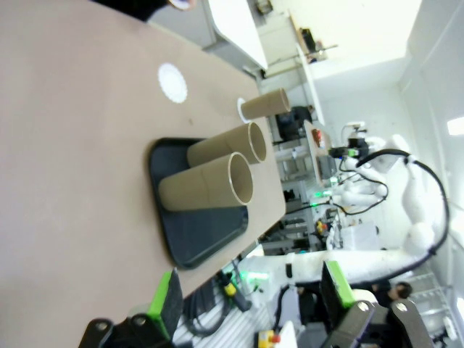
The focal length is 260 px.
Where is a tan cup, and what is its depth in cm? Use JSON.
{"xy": [220, 183], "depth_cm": 39.1}
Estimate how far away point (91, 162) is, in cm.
35.6
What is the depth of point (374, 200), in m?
2.102
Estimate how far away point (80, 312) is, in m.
0.281
